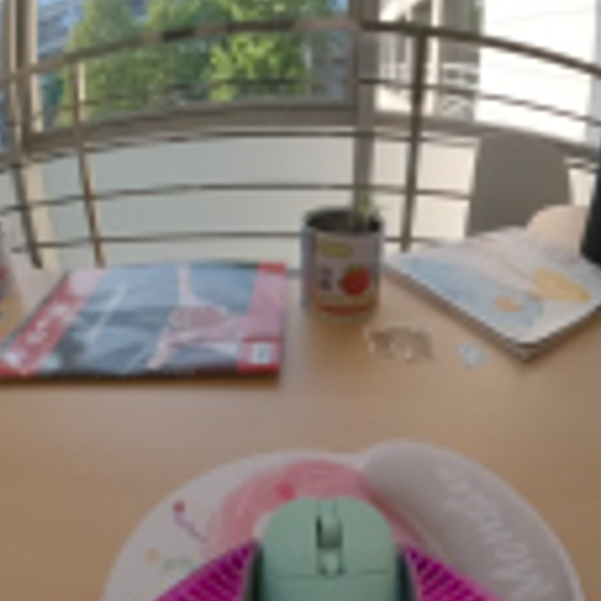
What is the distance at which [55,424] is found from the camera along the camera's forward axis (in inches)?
12.00

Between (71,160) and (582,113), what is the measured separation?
2.168 meters

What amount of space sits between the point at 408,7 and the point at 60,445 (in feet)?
5.811

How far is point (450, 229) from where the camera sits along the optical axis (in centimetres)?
179.9

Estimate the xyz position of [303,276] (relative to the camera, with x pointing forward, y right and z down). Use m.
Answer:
(0.417, 0.002, -0.022)

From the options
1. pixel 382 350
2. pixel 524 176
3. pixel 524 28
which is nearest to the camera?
pixel 382 350

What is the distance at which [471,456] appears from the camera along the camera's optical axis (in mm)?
277

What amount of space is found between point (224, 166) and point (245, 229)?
11.27 inches

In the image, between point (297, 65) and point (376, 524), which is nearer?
point (376, 524)

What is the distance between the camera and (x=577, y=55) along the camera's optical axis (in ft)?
5.015

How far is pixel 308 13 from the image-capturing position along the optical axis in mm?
1484

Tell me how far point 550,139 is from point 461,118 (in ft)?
1.321

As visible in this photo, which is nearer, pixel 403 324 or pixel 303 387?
pixel 303 387

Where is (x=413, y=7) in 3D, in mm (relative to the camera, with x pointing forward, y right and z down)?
(1439, 394, -1131)

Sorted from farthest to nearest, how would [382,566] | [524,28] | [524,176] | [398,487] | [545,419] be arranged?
1. [524,28]
2. [524,176]
3. [545,419]
4. [398,487]
5. [382,566]

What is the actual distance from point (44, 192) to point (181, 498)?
2136 mm

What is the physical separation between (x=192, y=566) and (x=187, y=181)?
1785 millimetres

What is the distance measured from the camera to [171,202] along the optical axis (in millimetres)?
1874

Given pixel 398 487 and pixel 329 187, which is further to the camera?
pixel 329 187

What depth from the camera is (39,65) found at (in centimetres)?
154.4

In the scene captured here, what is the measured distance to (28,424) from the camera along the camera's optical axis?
1.001ft

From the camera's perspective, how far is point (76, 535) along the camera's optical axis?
0.224 metres

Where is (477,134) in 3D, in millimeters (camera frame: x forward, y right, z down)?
(1634, 669, -675)
